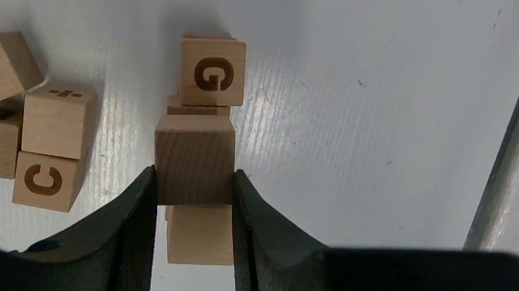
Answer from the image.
> Estimate the camera's range to the plain wooden cube at column 195, row 149. Roughly is fine.
Approximately 0.15 m
